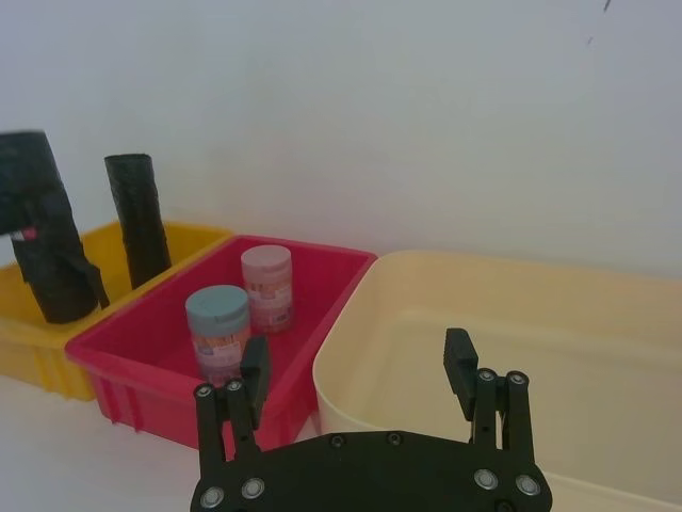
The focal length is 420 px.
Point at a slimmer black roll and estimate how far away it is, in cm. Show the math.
Location: (137, 219)
Endpoints: (120, 222), (159, 214)
Apparent size = sqrt((159 - 120)**2 + (222 - 214)**2) = 40 px
Real size ~ 4.0 cm
Depth = focal length * real size / apparent size = 420 * 4.0 / 40 = 42.0 cm
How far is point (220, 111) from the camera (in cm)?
50.4
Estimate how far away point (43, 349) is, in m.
0.32
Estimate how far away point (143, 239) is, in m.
0.44
